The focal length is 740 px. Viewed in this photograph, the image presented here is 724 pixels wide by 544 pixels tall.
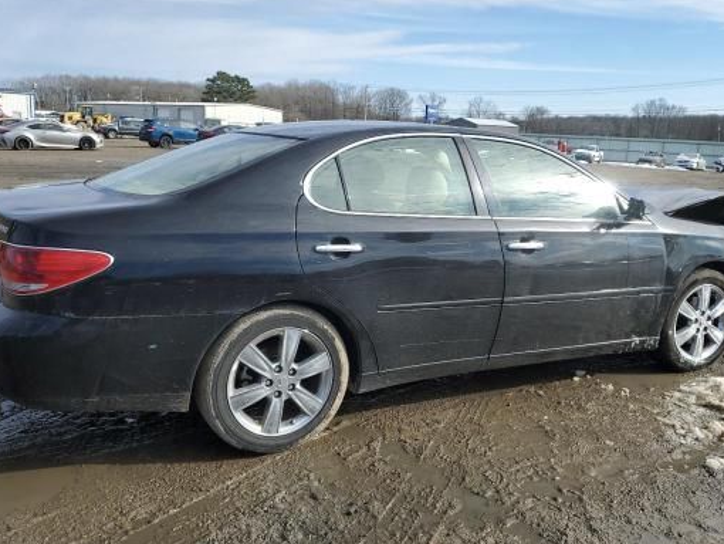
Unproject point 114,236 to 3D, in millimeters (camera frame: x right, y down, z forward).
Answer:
(-1051, -150, 3149)

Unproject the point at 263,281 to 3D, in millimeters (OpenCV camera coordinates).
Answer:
(-448, 45, 3352)

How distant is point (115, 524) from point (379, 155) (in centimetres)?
214

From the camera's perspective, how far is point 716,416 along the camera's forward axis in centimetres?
417

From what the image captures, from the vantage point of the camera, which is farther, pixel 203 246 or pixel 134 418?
pixel 134 418

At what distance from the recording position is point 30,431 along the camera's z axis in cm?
376

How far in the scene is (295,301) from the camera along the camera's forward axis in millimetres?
3492

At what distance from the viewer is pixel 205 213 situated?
11.0 ft

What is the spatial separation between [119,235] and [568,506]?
2.26 metres

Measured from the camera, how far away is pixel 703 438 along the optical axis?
3888 millimetres

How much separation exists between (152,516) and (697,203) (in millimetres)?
4022

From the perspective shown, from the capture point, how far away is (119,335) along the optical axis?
3157mm

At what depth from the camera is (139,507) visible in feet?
10.2

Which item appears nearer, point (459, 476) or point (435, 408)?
point (459, 476)

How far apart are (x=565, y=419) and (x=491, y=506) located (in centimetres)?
113

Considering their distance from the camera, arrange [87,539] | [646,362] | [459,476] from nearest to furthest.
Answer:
1. [87,539]
2. [459,476]
3. [646,362]

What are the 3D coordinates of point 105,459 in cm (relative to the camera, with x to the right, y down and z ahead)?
(-122, 89, 351)

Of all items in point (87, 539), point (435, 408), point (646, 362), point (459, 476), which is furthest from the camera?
point (646, 362)

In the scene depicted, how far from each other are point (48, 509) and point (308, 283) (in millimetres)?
1456

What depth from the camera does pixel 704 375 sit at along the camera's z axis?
15.9 ft

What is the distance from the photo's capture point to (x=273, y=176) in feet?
11.6

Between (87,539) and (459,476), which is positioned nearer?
(87,539)

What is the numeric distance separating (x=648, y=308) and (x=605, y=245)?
0.56m
